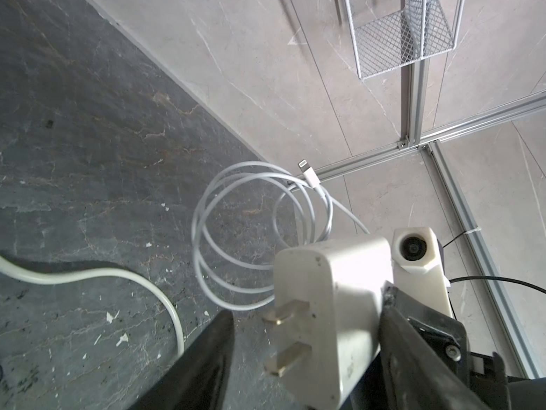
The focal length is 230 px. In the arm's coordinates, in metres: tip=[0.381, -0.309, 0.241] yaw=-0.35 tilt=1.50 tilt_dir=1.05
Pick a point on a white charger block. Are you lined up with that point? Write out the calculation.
White charger block: pixel (334, 274)
Where the gripper would land if it went straight down: left of the picture
Gap right in the picture ~ -0.027 m (measured in the arm's xy plane; from this camera angle, the point appears right of the landing spot)
Gap up in the picture ~ 0.001 m
Picture right, in the arm's axes = (cos(yaw), sin(yaw)) = (cos(-0.35), sin(-0.35)) = (0.939, -0.343)
Picture up, in the arm's axes = (-sin(yaw), cos(yaw)) = (0.343, 0.939)
Move = gap right * picture right + gap up * picture up = -0.027 * (0.939, -0.343) + 0.001 * (0.343, 0.939) = (-0.025, 0.010) m
New position = tip + move = (0.381, -0.309) + (-0.025, 0.010) = (0.356, -0.299) m
Length of the move = sqrt((-0.025)**2 + 0.010**2) = 0.027 m
Lined up (within 0.02 m)? 0.027 >= 0.02, so no
